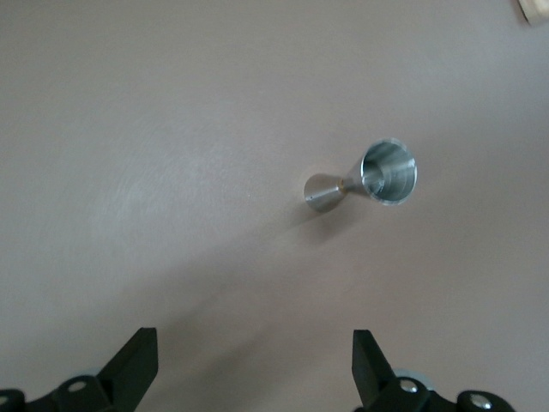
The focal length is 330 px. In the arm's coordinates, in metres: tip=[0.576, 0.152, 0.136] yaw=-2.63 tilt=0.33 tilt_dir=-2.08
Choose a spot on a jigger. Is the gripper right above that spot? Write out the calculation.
Jigger: at (383, 175)
Spot straight below the gripper: (222, 291)
Gap right in the image: about 0.123 m
Gap up in the image: about 0.097 m
Image right, in the arm's axes = (cos(yaw), sin(yaw)) = (cos(-2.63), sin(-2.63)) = (-0.872, -0.490)
Image up, in the arm's axes = (-sin(yaw), cos(yaw)) = (0.490, -0.872)
Move = gap right * image right + gap up * image up = 0.123 * (-0.872, -0.490) + 0.097 * (0.490, -0.872) = (-0.060, -0.145) m
New position = tip + move = (0.576, 0.152) + (-0.060, -0.145) = (0.516, 0.007) m
Distance to move = sqrt((-0.060)^2 + (-0.145)^2) = 0.157 m
Lined up (within 0.02 m)? 0.157 >= 0.02, so no
